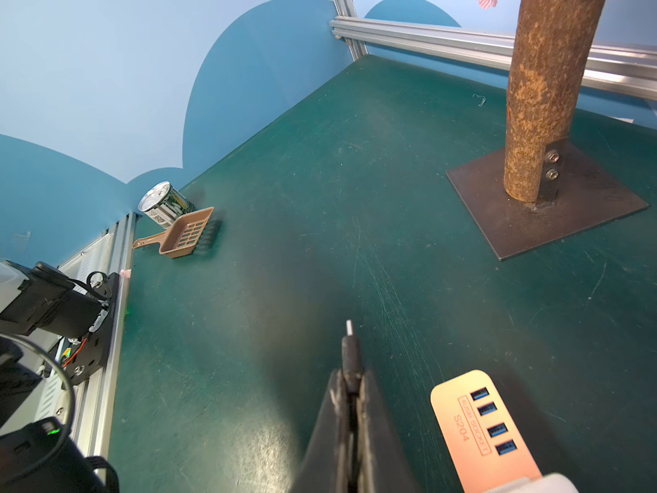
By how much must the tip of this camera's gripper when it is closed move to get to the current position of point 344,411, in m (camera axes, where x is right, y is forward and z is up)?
(-0.007, -0.015, 0.002)

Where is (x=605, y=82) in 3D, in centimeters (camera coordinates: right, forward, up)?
(30.2, 27.1, 16.6)

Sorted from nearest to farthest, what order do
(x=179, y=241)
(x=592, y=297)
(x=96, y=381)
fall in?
(x=592, y=297)
(x=96, y=381)
(x=179, y=241)

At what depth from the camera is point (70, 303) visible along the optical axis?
476mm

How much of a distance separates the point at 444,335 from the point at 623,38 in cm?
35.7

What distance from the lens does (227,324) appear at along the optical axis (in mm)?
399

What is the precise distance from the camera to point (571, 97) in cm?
20.6

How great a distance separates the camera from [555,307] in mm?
239

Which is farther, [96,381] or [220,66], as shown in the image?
[220,66]

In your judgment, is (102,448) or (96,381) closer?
(102,448)

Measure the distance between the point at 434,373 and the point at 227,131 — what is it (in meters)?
0.699

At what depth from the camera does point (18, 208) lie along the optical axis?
644 mm

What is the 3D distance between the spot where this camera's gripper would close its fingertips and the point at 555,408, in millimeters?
208

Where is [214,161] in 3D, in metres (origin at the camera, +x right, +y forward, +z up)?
(-0.299, 0.740, 0.212)

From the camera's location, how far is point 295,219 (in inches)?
18.40

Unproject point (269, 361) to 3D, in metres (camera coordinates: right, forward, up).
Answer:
(-0.069, 0.338, -0.125)

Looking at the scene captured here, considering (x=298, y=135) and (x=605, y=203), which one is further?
(x=298, y=135)

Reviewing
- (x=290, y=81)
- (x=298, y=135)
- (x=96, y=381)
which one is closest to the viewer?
(x=96, y=381)

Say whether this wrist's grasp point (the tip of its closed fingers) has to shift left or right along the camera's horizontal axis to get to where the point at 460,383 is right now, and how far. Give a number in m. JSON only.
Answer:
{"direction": "right", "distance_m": 0.093}

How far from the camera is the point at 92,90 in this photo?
0.583 metres

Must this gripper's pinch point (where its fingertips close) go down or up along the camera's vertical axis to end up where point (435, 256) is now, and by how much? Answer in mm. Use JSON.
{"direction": "up", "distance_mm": 35}

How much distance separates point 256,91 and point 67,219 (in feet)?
1.731

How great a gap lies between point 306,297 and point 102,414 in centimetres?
31.4

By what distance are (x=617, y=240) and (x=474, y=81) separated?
0.356 m

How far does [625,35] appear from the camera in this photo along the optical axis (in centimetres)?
26.5

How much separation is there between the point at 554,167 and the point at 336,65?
65.6 centimetres

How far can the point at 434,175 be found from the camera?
0.388m
